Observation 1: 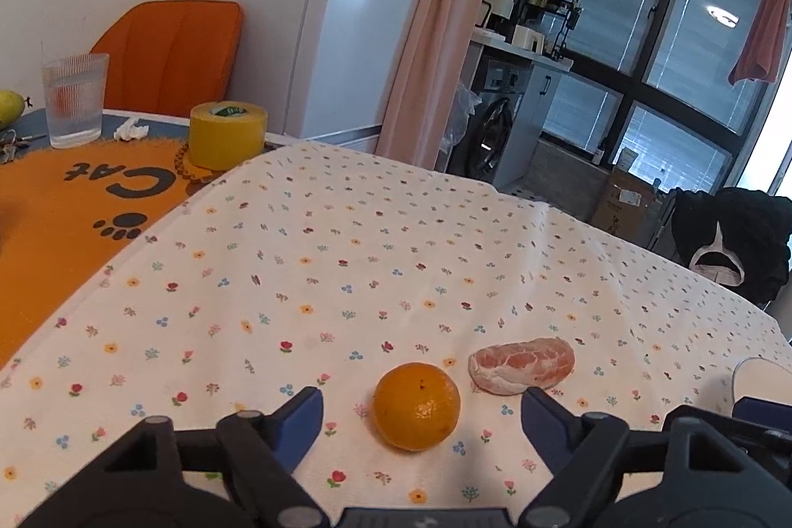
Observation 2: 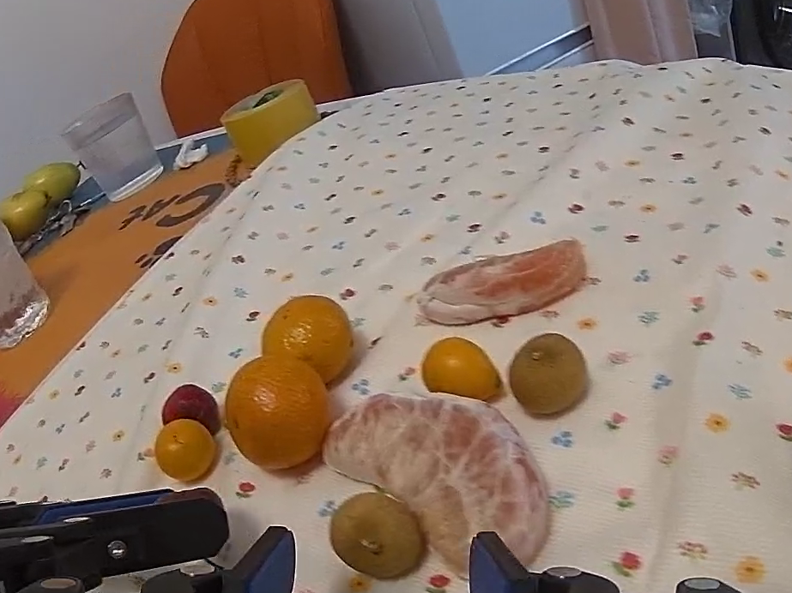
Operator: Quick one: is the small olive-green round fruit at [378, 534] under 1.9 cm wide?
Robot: no
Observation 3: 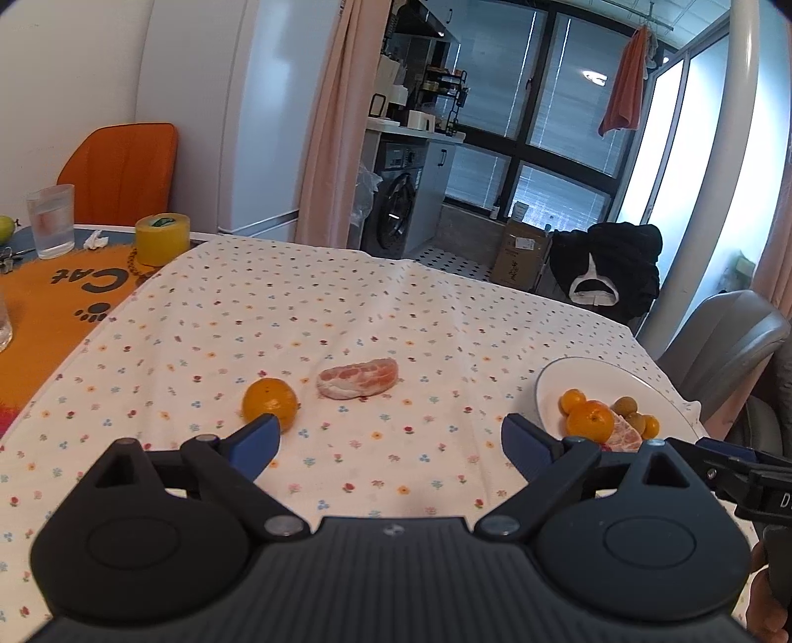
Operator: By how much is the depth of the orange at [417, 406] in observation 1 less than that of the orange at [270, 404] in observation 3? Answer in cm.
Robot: 5.8 cm
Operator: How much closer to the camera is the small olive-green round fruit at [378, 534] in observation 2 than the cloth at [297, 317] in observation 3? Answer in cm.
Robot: 18.3 cm
